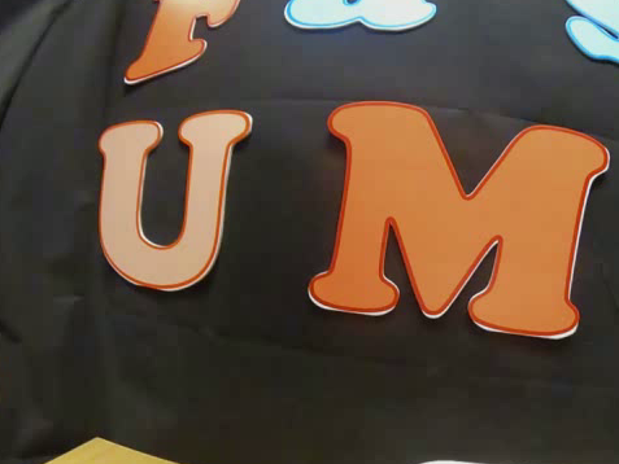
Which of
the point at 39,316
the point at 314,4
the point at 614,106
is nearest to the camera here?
the point at 614,106

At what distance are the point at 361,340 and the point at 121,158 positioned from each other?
1.678ft

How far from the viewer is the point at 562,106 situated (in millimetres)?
457

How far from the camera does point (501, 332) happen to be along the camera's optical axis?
48.4 cm

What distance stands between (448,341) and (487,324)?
0.190ft

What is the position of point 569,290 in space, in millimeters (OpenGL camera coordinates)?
(335, -75, -459)

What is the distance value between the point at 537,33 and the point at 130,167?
652 mm

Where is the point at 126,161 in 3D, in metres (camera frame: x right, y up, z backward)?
(-0.306, 0.146, -0.640)

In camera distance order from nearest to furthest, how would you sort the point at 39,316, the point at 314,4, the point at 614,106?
1. the point at 614,106
2. the point at 314,4
3. the point at 39,316

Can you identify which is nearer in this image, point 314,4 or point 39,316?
point 314,4

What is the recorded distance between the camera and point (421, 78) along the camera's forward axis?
0.510 meters

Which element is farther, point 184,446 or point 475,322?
point 184,446

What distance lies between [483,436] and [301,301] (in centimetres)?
34.6

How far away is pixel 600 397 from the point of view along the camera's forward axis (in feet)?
1.453

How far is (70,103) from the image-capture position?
27.64 inches

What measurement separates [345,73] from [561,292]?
17.38 inches

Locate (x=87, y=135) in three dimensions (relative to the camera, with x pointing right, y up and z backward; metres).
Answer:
(-0.416, 0.224, -0.679)

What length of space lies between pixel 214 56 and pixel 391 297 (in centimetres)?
50.3

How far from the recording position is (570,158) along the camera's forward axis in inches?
18.02

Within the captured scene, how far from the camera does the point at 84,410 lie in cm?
70.9

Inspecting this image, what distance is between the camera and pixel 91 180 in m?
0.673

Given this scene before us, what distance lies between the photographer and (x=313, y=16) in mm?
559

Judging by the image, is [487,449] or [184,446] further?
[184,446]
